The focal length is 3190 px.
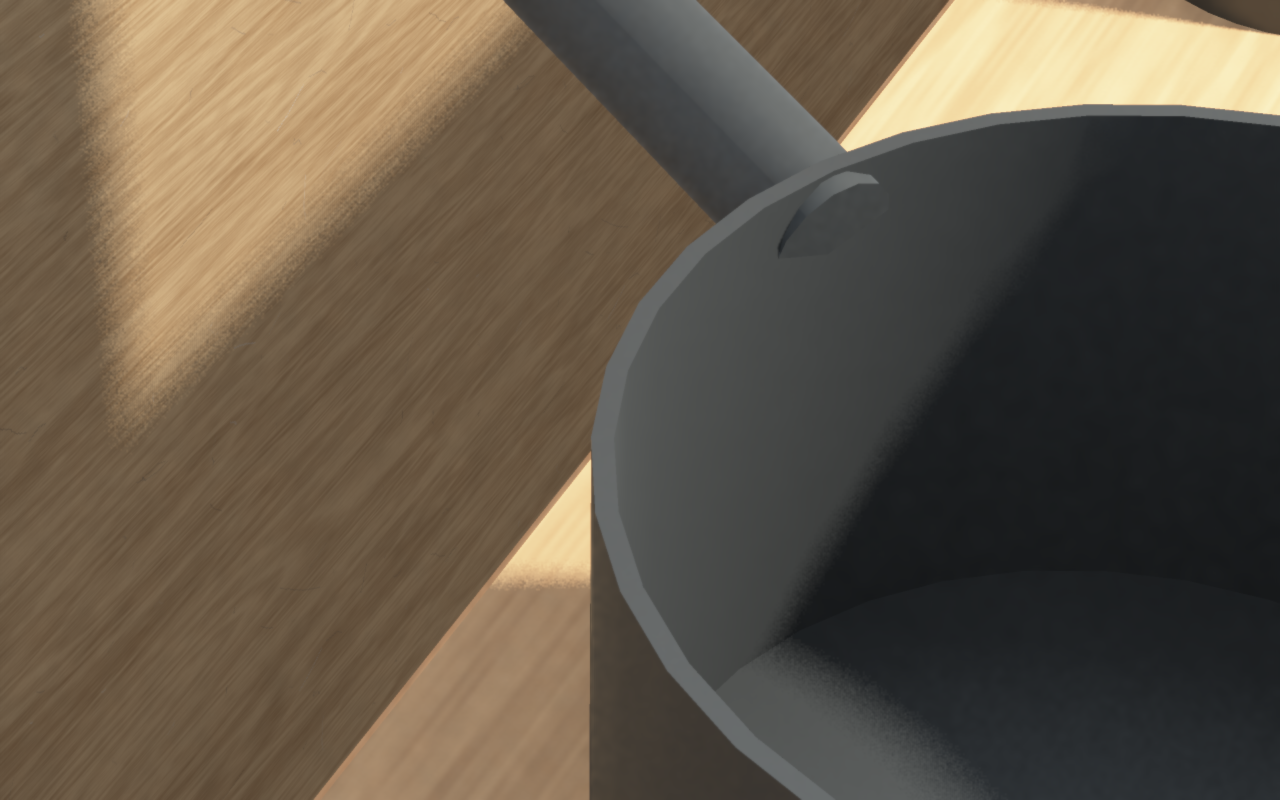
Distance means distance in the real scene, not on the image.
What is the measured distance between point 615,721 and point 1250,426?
14.8cm

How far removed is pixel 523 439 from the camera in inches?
50.32

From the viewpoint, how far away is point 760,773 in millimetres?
373

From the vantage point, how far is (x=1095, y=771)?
1.640 feet

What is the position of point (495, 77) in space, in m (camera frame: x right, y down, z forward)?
(-0.052, -0.115, 1.136)

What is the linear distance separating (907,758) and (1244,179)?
0.10 m

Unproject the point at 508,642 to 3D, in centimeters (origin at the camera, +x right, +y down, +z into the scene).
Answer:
(-2.2, 4.0, 52.3)

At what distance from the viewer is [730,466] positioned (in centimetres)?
48.2

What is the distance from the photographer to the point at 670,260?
1.37 meters

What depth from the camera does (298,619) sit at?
113.0 centimetres

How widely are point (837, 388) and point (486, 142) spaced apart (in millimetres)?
666

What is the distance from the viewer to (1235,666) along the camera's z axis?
519 mm

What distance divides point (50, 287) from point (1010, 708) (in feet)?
1.49

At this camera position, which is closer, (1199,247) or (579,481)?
(1199,247)

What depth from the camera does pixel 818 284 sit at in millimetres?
477

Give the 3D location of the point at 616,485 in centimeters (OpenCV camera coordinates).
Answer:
(-0.3, 1.1, 41.0)

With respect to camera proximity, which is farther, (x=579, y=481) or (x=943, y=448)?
(x=579, y=481)

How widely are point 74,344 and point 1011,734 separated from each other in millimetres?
474

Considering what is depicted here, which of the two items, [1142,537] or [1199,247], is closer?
[1199,247]

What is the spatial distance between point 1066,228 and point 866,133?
0.496ft

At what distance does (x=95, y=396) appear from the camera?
37.03 inches
